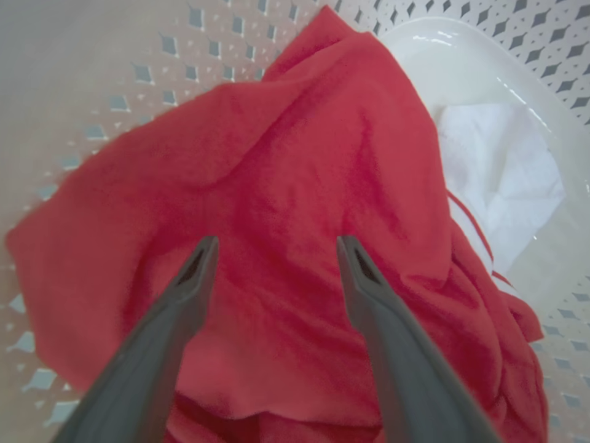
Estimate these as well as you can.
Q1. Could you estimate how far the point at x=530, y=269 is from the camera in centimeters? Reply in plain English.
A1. 18.1 centimetres.

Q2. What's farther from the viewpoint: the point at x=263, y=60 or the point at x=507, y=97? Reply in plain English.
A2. The point at x=507, y=97 is deeper.

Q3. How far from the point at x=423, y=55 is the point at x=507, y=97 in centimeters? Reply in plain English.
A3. Somewhere around 5.7 centimetres.

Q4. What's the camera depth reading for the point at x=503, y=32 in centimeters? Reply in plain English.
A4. The depth is 16.9 centimetres.

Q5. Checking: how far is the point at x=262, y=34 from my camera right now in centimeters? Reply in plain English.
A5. Around 14.7 centimetres.

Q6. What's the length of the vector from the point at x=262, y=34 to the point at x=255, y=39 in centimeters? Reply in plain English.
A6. They're about 0.5 centimetres apart.

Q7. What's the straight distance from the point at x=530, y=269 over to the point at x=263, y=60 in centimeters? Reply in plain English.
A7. My estimate is 19.7 centimetres.

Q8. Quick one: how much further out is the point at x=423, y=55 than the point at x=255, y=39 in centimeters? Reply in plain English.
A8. It's 4.8 centimetres farther away.

